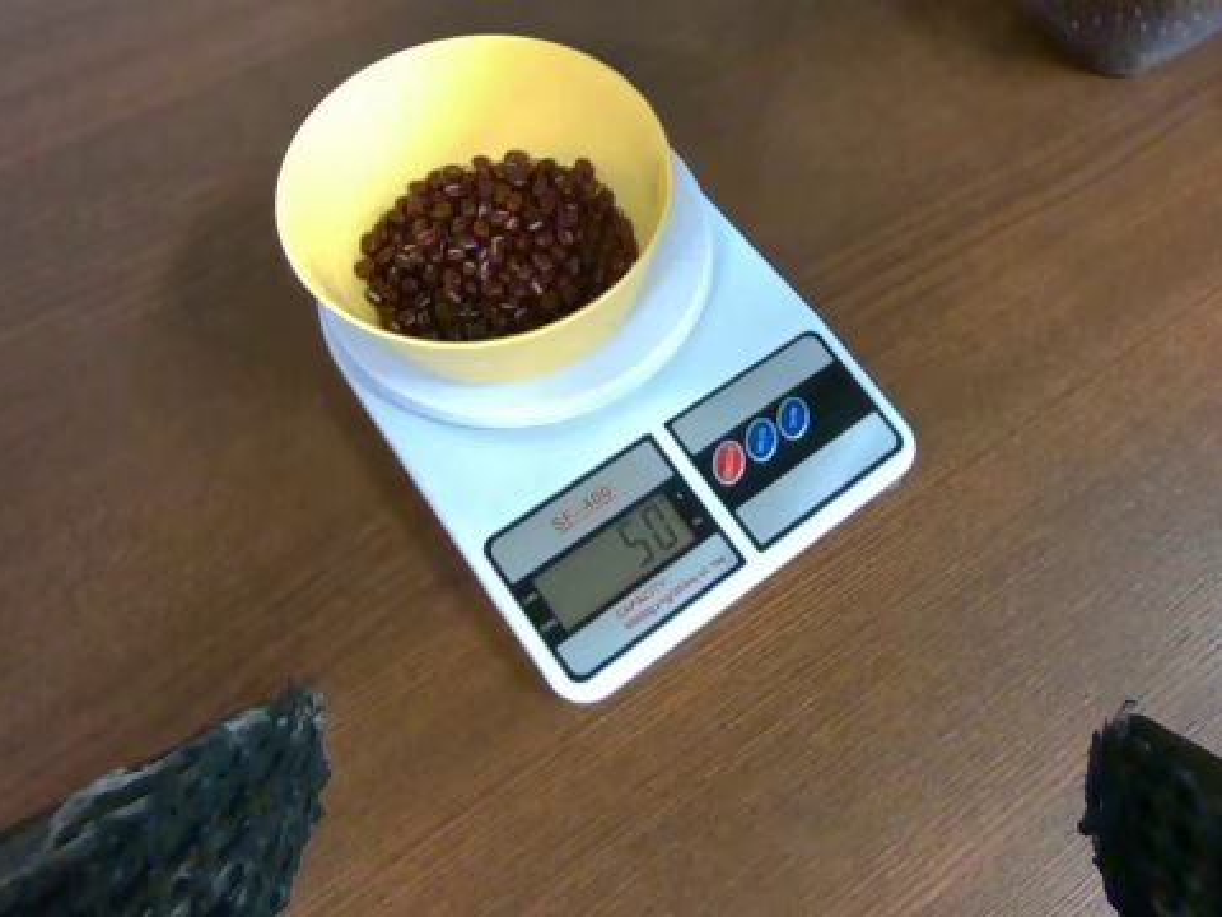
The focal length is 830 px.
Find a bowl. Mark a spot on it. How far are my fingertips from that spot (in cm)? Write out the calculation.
Where the fingertips would meet: at (710, 752), depth ≈ 9.5 cm
Bowl: at (467, 98), depth ≈ 28.5 cm
Ahead = object depth - fingertip depth = 28.5 - 9.5 = 19.0 cm
Right of the fingertips ≈ -8.6 cm
Down from the fingertips ≈ -15.9 cm
Total distance = √(ahead² + right² + down²) = √(19.0² + (-8.6)² + (-15.9)²) = 26.2 cm
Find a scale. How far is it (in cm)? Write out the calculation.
Position in the image: (630, 480)
Edges: (442, 518), (780, 281)
Size in the image = √((780 - 442)² + (518 - 281)²) = 413 px
Physical size ≈ 14.9 cm
Distance = focal length · physical size / size in the image = 830 · 14.9 / 413 = 29.9 cm
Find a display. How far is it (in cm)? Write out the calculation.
Position in the image: (647, 536)
Edges: (550, 605), (679, 513)
Size in the image = √((679 - 550)² + (605 - 513)²) = 158 px
Physical size ≈ 5.2 cm
Distance = focal length · physical size / size in the image = 830 · 5.2 / 158 = 27.3 cm
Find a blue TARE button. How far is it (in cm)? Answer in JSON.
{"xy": [795, 408], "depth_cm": 29.8}
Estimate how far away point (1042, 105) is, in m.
0.392
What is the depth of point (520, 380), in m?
0.269
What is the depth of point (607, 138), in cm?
28.6
